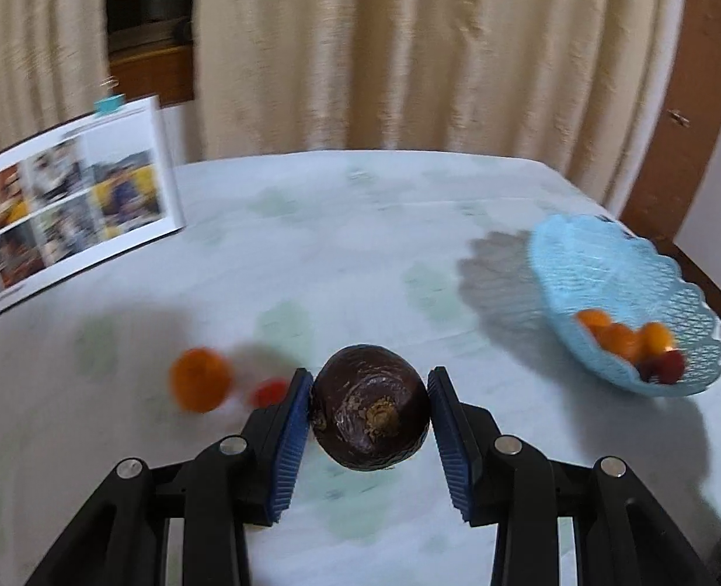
[request] How far off is the light blue lattice basket at [579, 262] from whoever took this picture?
[reply] ~31.7 cm.
[request] Is pixel [407, 406] less than 6 cm from the camera? True or false?
[reply] False.
[request] If I drew a straight line from the dark brown avocado at [370, 415] to the light blue lattice basket at [579, 262], how long would it be?
[reply] ~31.3 cm.
